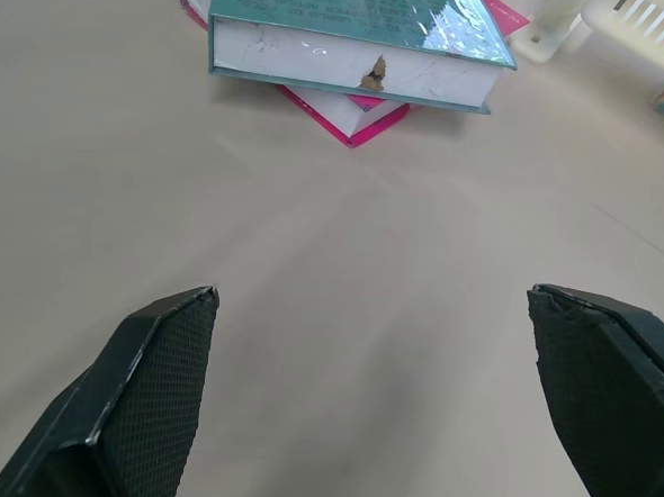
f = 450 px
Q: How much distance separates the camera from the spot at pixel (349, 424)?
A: ~155 millimetres
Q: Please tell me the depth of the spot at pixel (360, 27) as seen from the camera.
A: ~233 millimetres
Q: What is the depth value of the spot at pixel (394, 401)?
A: ~167 millimetres
